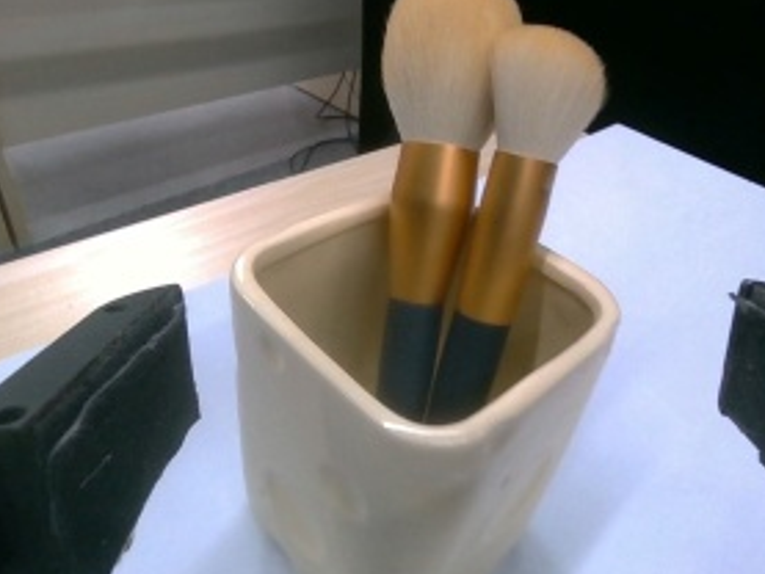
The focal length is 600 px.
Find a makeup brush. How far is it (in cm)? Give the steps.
Location: (545, 67)
Edge pixels: (493, 379), (557, 28)
Apparent size = sqrt((557 - 493)^2 + (379 - 28)^2) = 357 px
True size ≈ 9.5 cm
Distance = focal length * true size / apparent size = 600 * 9.5 / 357 = 16.0 cm
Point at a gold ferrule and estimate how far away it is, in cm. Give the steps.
Location: (432, 197)
Edge pixels: (417, 300), (440, 145)
Apparent size = sqrt((440 - 417)^2 + (300 - 145)^2) = 157 px
True size ≈ 4.4 cm
Distance = focal length * true size / apparent size = 600 * 4.4 / 157 = 16.8 cm
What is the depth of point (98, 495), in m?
0.07
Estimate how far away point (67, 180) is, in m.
1.50
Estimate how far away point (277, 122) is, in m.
1.93
